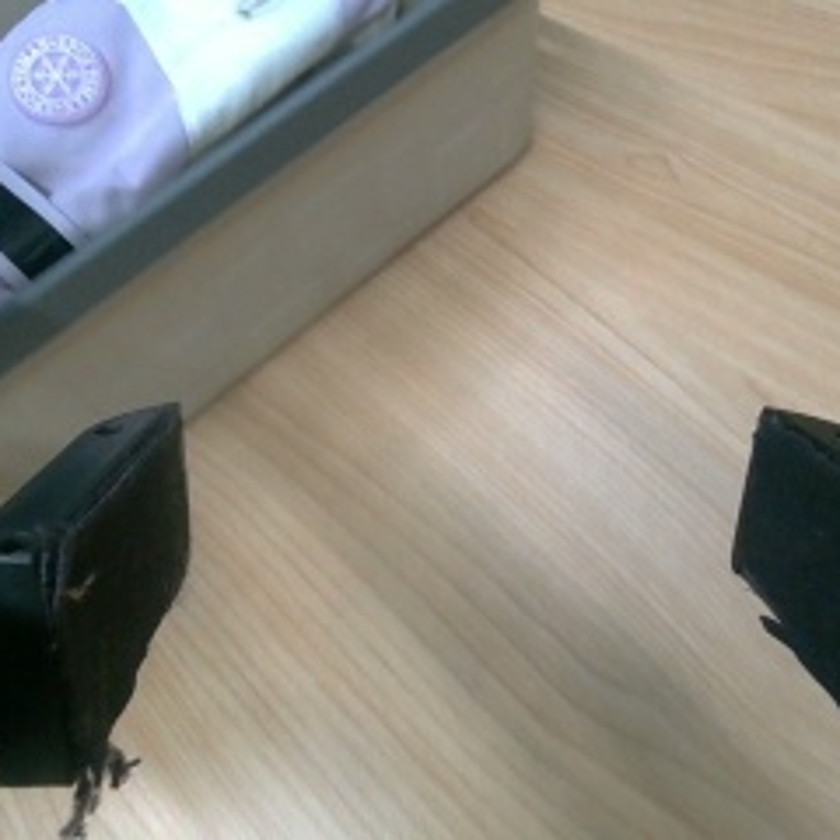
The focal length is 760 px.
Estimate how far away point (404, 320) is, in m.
0.266
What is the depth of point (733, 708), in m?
0.190
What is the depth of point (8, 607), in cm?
6.4
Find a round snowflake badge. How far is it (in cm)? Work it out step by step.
Pixel: (61, 75)
Edges: (12, 80), (106, 80)
Size in pixels = 106 - 12 = 94 px
Actual size ≈ 2.9 cm
Depth = focal length × actual size / size in pixels = 760 × 2.9 / 94 = 23.4 cm
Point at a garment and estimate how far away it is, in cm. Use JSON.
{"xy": [117, 82], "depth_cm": 24.2}
